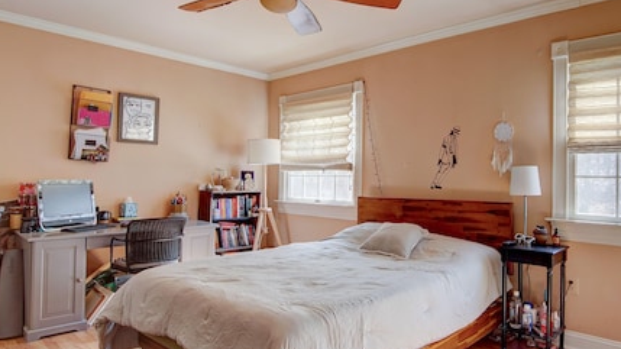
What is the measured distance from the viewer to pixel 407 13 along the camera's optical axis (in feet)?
11.4

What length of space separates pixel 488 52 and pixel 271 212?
3.00 metres

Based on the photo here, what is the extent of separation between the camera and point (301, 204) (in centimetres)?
520

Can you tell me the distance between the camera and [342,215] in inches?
185

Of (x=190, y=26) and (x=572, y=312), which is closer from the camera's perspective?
(x=572, y=312)

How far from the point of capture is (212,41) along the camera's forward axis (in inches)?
175

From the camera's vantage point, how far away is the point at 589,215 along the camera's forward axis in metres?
2.91

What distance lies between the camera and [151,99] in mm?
4780

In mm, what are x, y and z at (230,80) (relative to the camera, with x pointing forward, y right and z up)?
(5437, -939, 1150)

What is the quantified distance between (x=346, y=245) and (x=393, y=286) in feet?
4.09

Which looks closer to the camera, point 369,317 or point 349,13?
point 369,317

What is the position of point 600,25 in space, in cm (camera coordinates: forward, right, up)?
(284, 209, 108)

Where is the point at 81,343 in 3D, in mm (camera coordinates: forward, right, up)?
(3499, -1665, -1254)

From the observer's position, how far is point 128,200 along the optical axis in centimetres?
460

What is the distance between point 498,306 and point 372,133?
81.4 inches

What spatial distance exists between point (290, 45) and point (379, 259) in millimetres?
2472

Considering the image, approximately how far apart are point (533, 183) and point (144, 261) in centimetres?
307

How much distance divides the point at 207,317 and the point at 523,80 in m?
2.82

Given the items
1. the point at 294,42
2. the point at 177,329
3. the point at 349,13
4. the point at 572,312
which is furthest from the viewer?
the point at 294,42

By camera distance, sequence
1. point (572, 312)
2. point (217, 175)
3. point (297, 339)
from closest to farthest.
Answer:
1. point (297, 339)
2. point (572, 312)
3. point (217, 175)

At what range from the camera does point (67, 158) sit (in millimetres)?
4342

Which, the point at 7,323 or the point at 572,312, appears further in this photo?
the point at 7,323

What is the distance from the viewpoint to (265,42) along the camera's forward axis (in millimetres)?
4394
